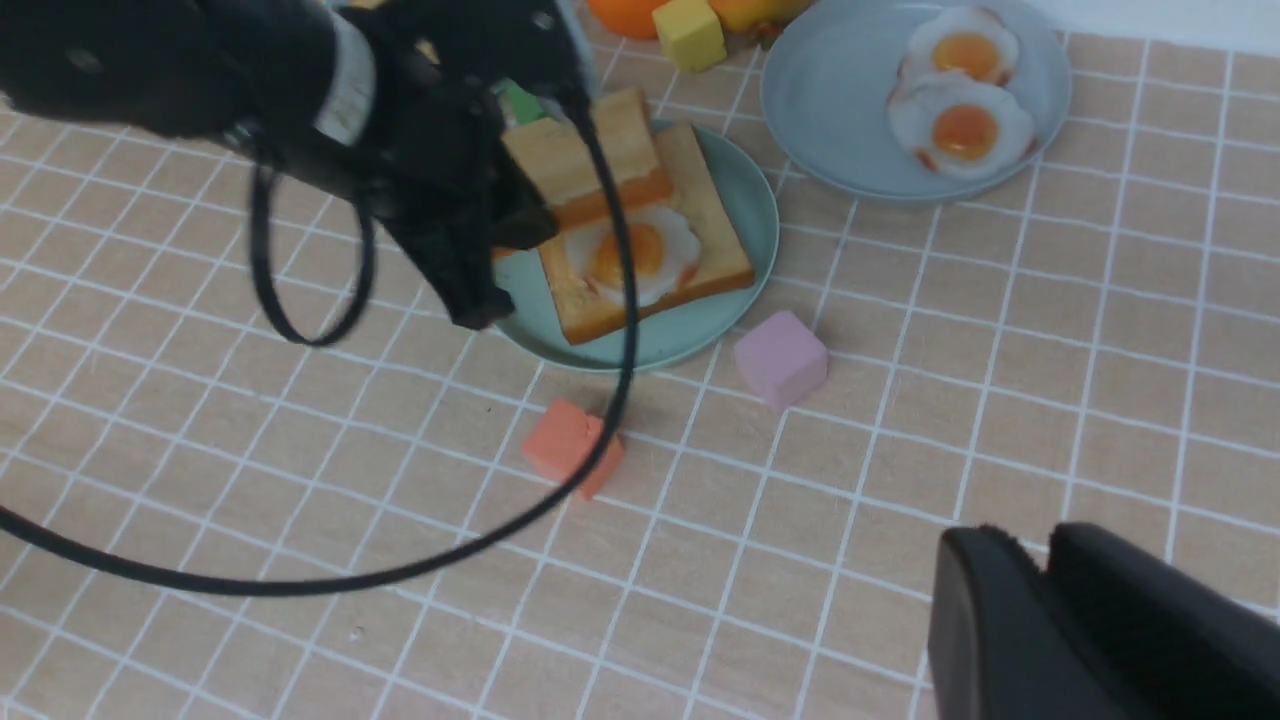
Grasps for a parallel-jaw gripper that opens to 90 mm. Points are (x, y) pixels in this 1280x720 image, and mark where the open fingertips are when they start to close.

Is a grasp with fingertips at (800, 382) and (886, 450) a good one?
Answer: No

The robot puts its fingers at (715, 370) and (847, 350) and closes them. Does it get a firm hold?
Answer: Yes

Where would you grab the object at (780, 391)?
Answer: [[708, 388], [856, 352]]

